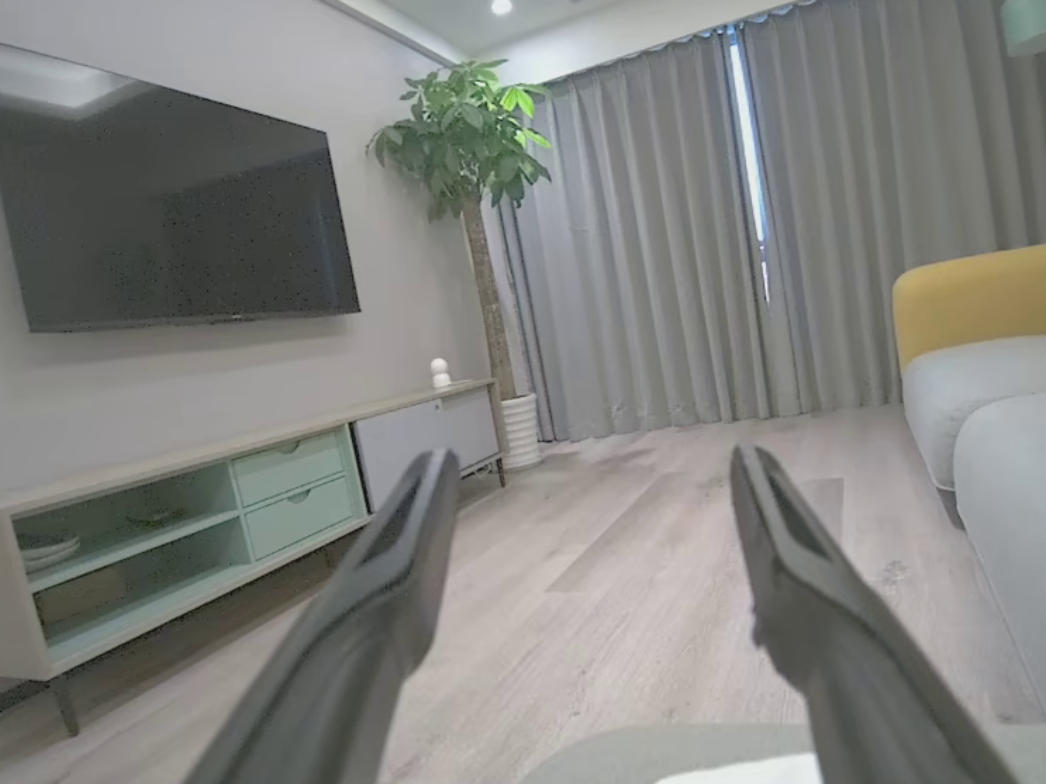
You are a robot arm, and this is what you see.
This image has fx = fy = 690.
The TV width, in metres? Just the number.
0.72
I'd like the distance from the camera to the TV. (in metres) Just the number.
2.02
